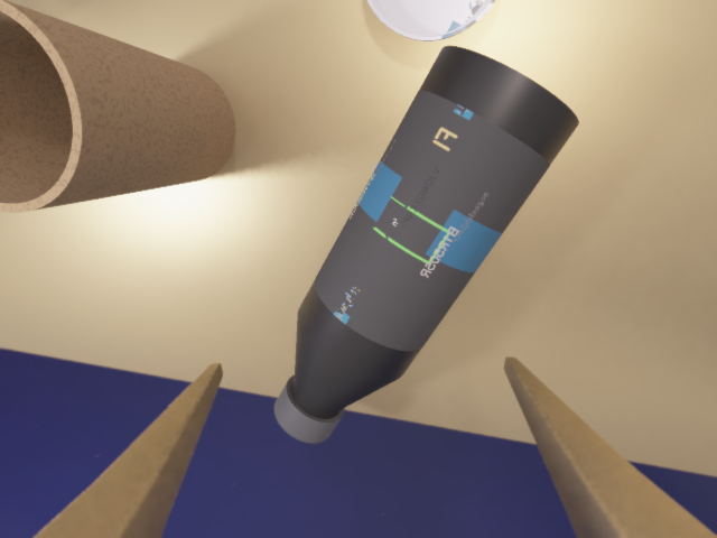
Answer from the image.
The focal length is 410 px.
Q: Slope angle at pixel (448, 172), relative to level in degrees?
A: 11
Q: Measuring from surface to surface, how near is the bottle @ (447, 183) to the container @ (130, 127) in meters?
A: 0.063
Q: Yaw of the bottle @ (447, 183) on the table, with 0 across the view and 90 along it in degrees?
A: 61
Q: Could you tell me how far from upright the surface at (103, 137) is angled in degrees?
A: 0
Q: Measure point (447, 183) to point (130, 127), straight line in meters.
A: 0.095
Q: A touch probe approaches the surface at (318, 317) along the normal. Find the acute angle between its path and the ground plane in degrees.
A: 50
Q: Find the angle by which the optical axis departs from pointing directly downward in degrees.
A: 19
